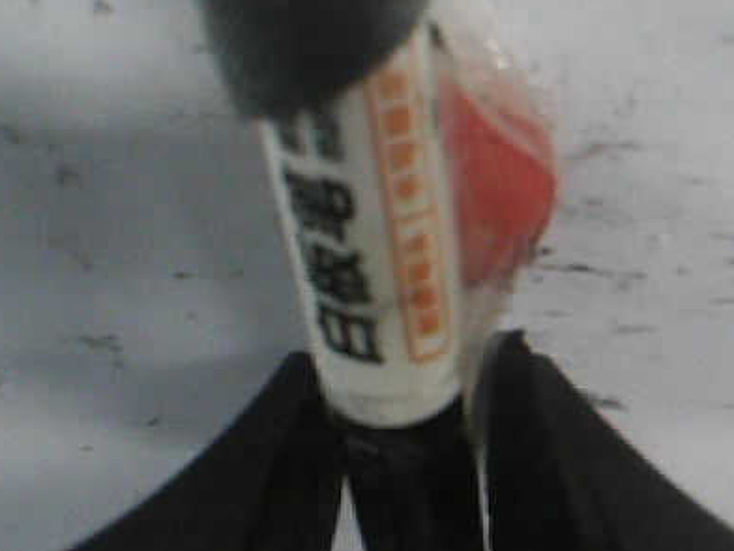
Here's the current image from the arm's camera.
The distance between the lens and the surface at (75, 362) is fourteen centimetres.
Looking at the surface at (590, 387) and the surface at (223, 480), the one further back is the surface at (590, 387).
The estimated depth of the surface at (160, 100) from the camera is ten centimetres.
